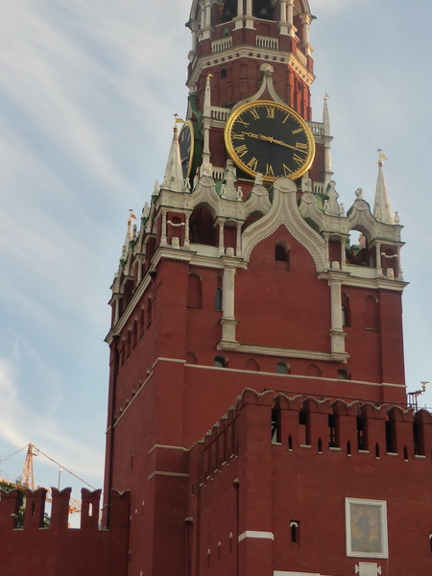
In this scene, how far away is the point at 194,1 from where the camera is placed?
70578 millimetres

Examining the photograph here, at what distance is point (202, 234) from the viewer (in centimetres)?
5998

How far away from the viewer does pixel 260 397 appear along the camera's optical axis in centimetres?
4479

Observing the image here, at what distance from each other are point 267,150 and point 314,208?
16.0 ft

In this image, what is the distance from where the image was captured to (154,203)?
198 ft

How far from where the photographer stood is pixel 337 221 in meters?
59.9

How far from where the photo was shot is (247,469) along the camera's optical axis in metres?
43.7

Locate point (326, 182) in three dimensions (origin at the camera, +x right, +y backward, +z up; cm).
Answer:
(580, -6301, 549)

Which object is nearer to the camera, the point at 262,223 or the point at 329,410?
the point at 329,410

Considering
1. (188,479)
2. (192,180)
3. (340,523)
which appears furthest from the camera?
(192,180)

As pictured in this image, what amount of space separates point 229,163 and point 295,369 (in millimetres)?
11764

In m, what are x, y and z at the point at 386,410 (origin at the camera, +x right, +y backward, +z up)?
(6.52, -46.36, -4.68)

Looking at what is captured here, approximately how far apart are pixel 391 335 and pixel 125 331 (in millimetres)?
14128

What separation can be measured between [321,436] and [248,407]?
3.14 meters

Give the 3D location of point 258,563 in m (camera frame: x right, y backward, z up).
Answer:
(1.49, -42.26, -9.52)

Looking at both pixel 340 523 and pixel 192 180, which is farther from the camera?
pixel 192 180

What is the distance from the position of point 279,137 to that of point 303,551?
26326 millimetres

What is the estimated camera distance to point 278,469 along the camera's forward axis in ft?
146

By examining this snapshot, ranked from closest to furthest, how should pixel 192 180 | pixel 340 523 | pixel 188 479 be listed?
pixel 340 523 → pixel 188 479 → pixel 192 180

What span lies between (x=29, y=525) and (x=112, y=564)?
4.07 metres

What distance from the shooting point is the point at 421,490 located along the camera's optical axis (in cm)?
4534

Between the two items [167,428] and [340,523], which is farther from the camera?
[167,428]

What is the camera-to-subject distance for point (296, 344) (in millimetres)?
56676
